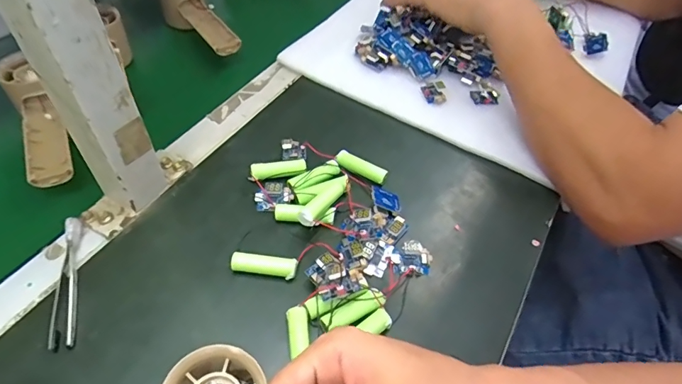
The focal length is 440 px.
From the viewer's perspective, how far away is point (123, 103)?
1.026 feet

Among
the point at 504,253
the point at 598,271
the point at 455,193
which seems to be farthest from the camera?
the point at 598,271

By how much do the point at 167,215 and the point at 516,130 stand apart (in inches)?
13.54

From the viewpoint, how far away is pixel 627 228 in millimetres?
367

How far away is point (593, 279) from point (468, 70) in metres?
0.285

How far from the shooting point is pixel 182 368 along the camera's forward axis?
24.3cm

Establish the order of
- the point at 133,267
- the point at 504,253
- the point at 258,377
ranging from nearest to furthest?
the point at 258,377, the point at 133,267, the point at 504,253

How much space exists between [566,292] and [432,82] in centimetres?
29.3

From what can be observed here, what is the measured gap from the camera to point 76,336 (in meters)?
0.299

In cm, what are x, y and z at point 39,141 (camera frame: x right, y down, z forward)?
(-27.1, -4.6, 39.3)

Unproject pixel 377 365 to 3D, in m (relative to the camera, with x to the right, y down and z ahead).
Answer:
(0.018, 0.087, 0.220)

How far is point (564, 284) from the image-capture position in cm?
51.6

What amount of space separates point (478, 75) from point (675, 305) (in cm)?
35.6

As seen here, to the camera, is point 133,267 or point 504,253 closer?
point 133,267

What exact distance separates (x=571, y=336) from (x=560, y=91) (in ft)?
0.989

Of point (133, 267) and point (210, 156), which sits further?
point (210, 156)

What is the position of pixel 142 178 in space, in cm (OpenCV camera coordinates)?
(-16.1, -1.1, 35.4)

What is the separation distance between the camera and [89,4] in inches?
10.34

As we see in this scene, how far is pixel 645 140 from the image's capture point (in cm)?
35.1

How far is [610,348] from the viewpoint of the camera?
0.515 meters

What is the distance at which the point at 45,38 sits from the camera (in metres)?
0.250

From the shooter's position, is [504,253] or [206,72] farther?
[206,72]

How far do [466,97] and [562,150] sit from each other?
13.2 cm
